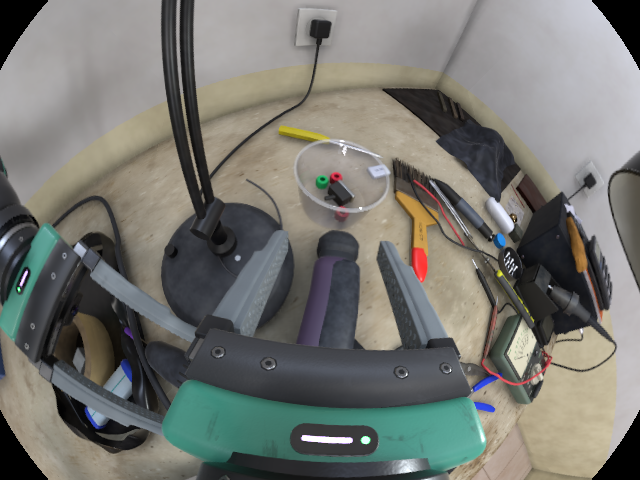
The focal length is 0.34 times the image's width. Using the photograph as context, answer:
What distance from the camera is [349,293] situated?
0.198 m

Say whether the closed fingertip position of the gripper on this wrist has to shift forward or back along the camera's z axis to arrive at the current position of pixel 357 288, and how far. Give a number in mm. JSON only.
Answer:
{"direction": "forward", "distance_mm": 37}

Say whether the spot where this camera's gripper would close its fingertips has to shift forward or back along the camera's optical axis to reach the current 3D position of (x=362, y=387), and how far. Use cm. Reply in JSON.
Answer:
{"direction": "back", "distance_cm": 12.1}

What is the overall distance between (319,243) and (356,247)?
4.0 cm

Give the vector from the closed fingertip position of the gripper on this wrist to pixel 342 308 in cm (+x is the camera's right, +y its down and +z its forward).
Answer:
(1.0, 5.7, 2.1)

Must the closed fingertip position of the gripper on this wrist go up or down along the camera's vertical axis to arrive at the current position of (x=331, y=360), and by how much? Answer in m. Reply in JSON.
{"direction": "down", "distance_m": 0.029}

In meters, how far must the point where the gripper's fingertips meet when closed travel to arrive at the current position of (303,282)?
0.098

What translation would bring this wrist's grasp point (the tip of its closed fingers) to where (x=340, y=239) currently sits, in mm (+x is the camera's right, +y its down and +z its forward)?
(11, -5, 65)

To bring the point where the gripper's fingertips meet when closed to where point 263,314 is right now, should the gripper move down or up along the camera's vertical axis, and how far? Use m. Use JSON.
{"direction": "down", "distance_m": 0.072}

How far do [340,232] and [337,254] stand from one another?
0.096 feet

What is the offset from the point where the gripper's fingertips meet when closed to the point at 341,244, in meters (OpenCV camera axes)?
(0.012, 0.000, 0.061)

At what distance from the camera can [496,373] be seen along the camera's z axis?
0.200 metres

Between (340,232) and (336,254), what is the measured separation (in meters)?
0.029

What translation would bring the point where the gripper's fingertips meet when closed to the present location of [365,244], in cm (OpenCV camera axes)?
(4.9, 0.2, 11.5)

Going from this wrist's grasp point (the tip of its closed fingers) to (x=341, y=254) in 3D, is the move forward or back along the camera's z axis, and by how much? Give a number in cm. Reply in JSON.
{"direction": "forward", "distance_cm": 5.9}

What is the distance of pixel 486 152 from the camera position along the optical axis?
378 millimetres

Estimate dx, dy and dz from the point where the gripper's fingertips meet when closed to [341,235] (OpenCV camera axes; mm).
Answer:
(13, -9, 69)

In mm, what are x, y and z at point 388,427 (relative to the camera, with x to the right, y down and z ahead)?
(16, 43, 35)

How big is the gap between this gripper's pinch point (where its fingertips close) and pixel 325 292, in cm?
5.5

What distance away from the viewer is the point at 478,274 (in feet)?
0.927
